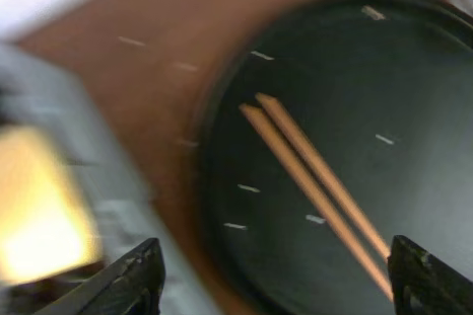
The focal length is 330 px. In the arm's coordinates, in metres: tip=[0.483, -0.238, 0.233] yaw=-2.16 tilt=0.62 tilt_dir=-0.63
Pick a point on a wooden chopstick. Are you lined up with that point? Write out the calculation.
Wooden chopstick: at (254, 113)
Where the gripper would land if lowered vertically: (270, 211)
Error right in the picture ≈ -0.018 m
Error up in the picture ≈ 0.097 m
Picture right, in the arm's axes = (cos(yaw), sin(yaw)) = (cos(-2.16), sin(-2.16)) = (-0.556, -0.831)
Picture up, in the arm's axes = (-sin(yaw), cos(yaw)) = (0.831, -0.556)
Move = error right × picture right + error up × picture up = -0.018 × (-0.556, -0.831) + 0.097 × (0.831, -0.556) = (0.091, -0.039) m
Target = tip + move = (0.483, -0.238) + (0.091, -0.039) = (0.574, -0.277) m
Length of the move = √(0.091² + (-0.039)²) = 0.099 m
Lined up (within 0.02 m)? 0.099 ≥ 0.02, so no
